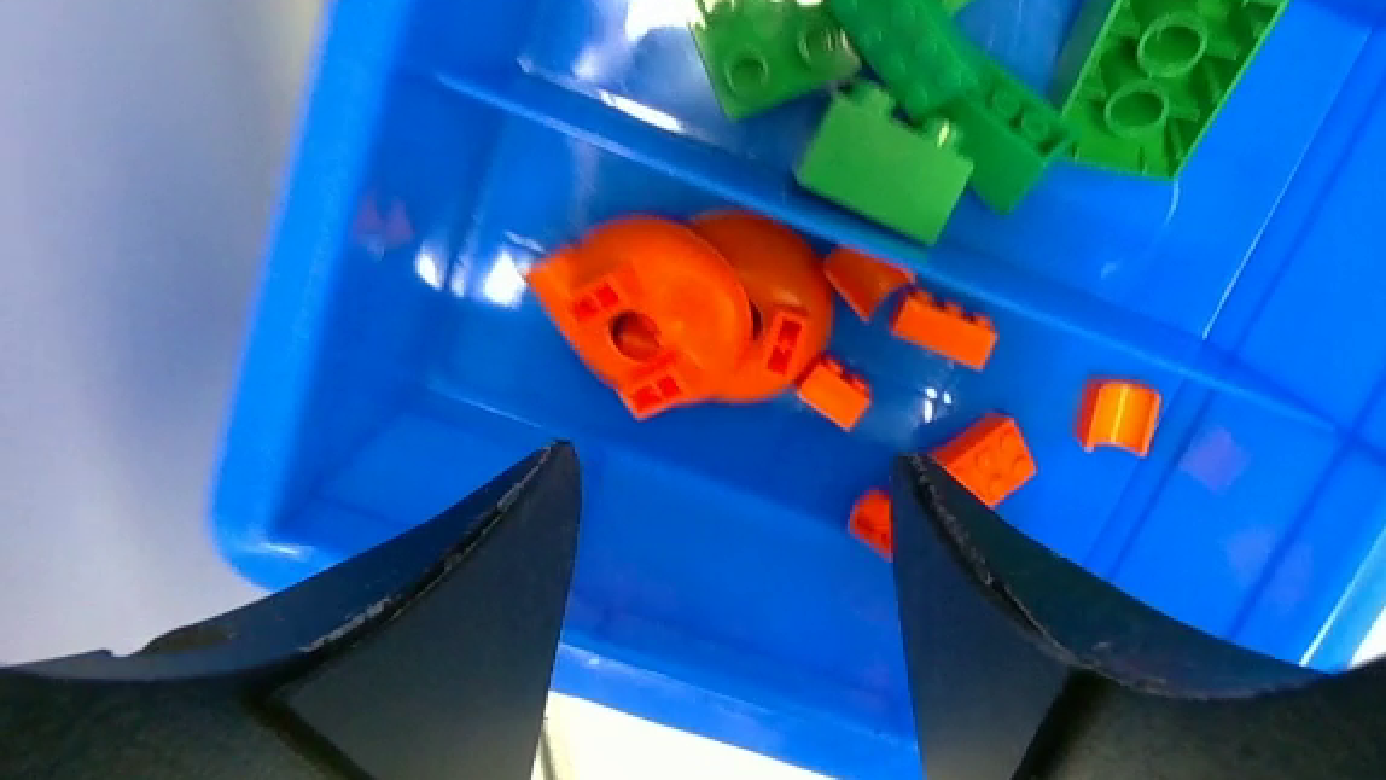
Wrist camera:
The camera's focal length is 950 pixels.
Question: Wedging a spacer between the tiny orange plastic brick at x=1119, y=411 and the small orange brick at x=834, y=392, should it be placed just right or left of the small orange brick at x=834, y=392 in the image?
Answer: Right

Question: If the tiny orange plastic brick at x=1119, y=411 were turned to face away from the small orange brick at x=834, y=392, which way would it face in the image, left or right?
Answer: Right

Question: Say someone nudges the blue bin at x=1322, y=300 straight toward the middle of the picture. Would it slide left or right?
Answer: Left

Question: Dragging the blue bin at x=1322, y=300 to the left in the image: toward the centre or away from the centre?
Answer: Toward the centre

